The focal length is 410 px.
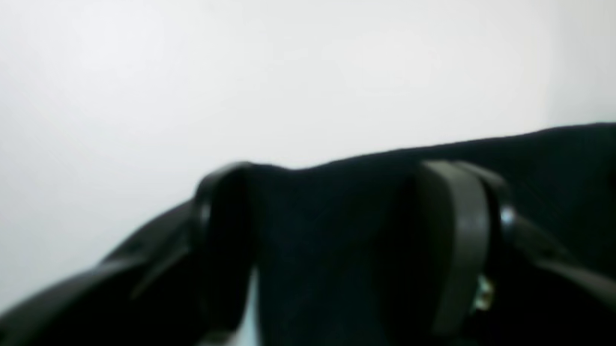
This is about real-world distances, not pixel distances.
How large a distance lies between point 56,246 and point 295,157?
0.197 ft

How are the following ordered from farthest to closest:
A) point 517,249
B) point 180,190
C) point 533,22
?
point 533,22
point 180,190
point 517,249

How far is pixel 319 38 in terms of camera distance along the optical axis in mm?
121

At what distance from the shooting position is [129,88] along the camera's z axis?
10.3cm

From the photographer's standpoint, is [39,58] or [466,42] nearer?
[39,58]

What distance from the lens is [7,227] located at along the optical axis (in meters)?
0.093

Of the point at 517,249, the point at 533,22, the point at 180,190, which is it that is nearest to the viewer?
the point at 517,249

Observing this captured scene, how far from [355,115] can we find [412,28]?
3.5 cm

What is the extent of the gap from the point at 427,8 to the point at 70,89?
0.104 metres

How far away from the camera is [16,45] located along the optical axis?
3.85 inches

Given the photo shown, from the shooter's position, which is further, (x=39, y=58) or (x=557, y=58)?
(x=557, y=58)

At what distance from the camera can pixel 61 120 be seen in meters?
0.098

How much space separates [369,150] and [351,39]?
0.109 feet

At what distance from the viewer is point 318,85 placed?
4.70 inches

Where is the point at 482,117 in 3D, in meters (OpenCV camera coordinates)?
(0.059, -0.019, 0.135)

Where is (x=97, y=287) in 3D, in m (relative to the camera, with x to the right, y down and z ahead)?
(-0.033, 0.018, 0.065)

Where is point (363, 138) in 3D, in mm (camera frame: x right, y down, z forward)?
(17, -10, 122)

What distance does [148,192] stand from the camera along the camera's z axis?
102 millimetres

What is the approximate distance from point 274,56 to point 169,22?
27 millimetres

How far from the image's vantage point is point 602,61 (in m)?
0.157

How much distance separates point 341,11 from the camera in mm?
123

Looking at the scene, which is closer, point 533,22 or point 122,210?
point 122,210
